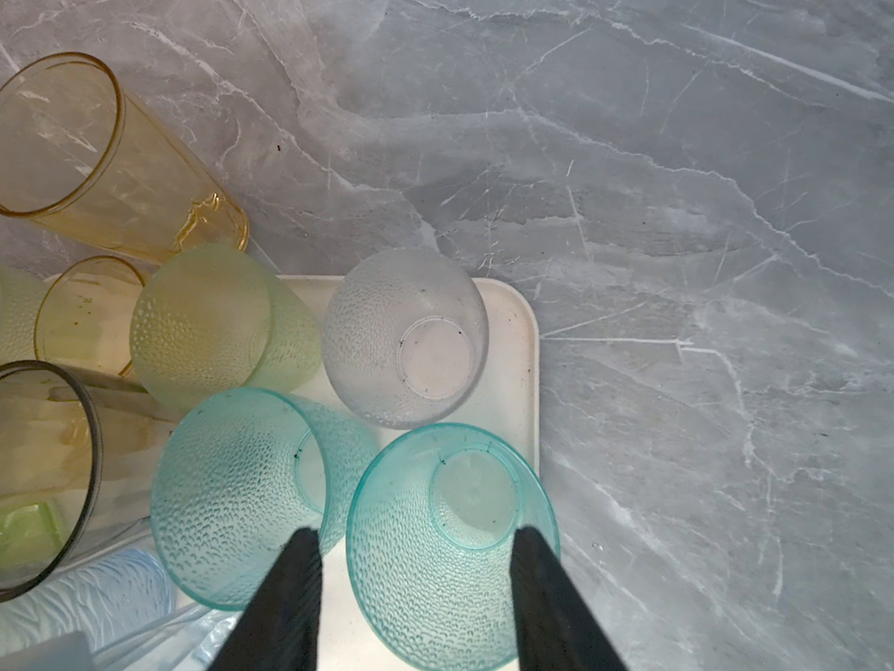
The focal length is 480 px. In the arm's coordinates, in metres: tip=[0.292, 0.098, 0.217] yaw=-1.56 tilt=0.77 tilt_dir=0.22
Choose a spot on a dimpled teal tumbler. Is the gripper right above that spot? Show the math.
Dimpled teal tumbler: pixel (447, 629)
Spot straight below the gripper: (486, 467)
Error right in the image ≈ -0.008 m
Error up in the image ≈ -0.044 m
Image right, in the arm's axes = (cos(yaw), sin(yaw)) = (cos(-1.56), sin(-1.56)) = (0.011, -1.000)
Image up, in the arm's axes = (-sin(yaw), cos(yaw)) = (1.000, 0.011)
Move = error right × image right + error up × image up = -0.008 × (0.011, -1.000) + (-0.044) × (1.000, 0.011) = (-0.044, 0.008) m
Target = tip + move = (0.292, 0.098) + (-0.044, 0.008) = (0.248, 0.106) m
Distance to move = √((-0.044)² + 0.008²) = 0.045 m
Lined up (within 0.02 m)? 0.045 ≥ 0.02, so no
